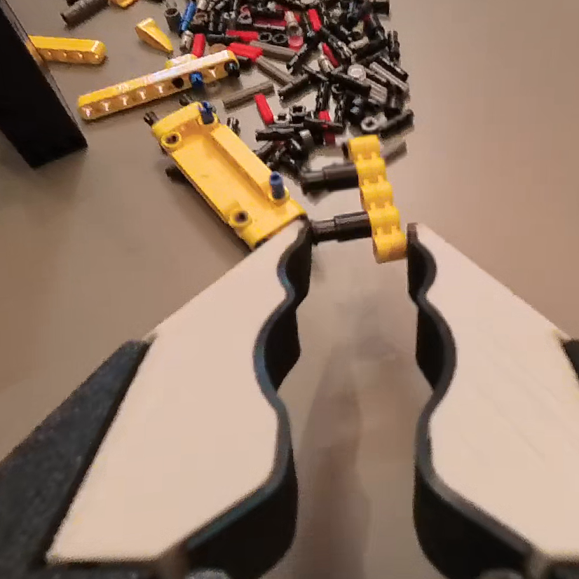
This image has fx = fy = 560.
Which one is more distant from the lens: the spot at pixel x=195, y=176 or the spot at pixel x=275, y=561? -> spot at pixel x=195, y=176
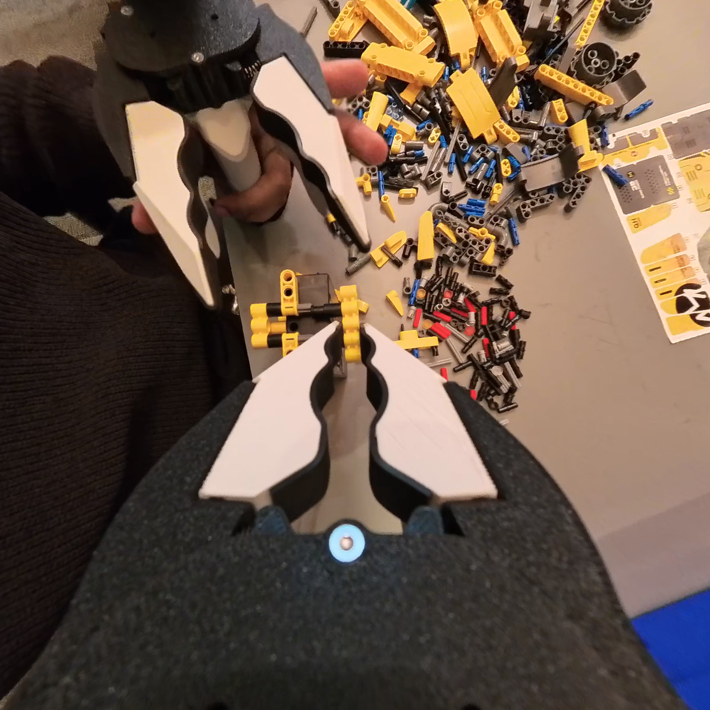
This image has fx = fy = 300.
Which one is more distant from the lens: the spot at pixel x=541, y=585 or the yellow connector at x=351, y=326? -> yellow connector at x=351, y=326
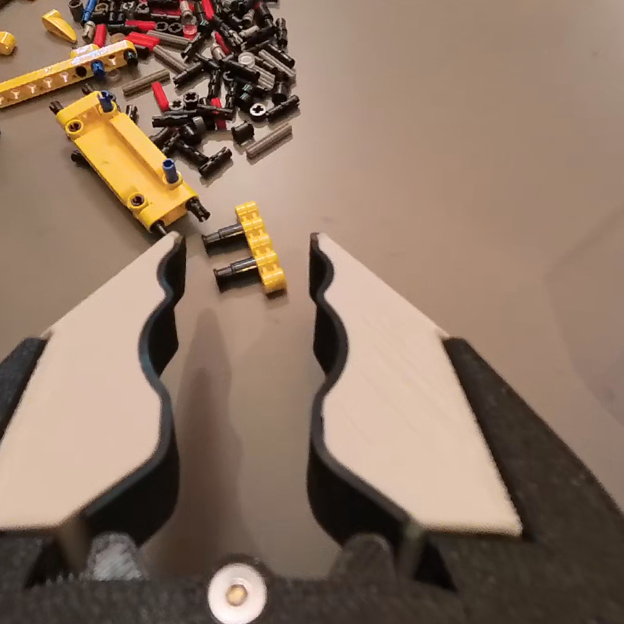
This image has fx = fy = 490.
Which one is more distant from the lens: the spot at pixel x=457, y=497 or the spot at pixel x=209, y=305? -> spot at pixel x=209, y=305
